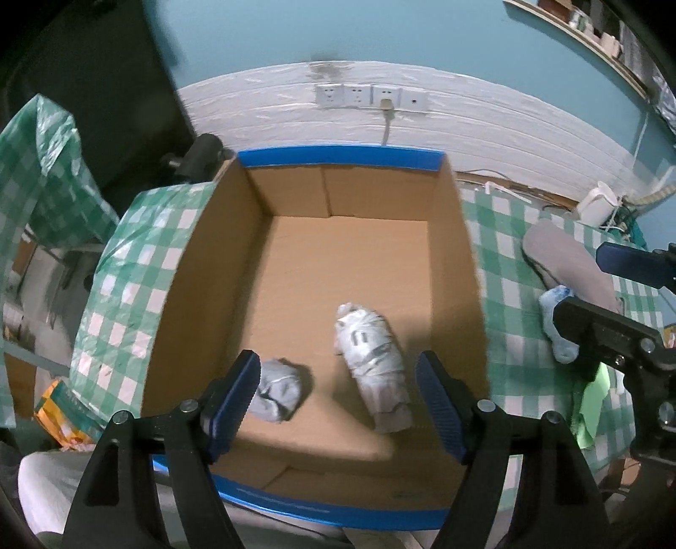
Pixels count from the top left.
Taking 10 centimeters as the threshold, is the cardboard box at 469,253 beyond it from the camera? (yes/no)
yes
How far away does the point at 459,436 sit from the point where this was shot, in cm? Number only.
6.2
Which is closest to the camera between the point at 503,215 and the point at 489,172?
point at 503,215
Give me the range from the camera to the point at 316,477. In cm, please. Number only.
18.1
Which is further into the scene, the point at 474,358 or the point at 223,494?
point at 474,358
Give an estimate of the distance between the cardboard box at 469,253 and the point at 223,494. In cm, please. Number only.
23.0
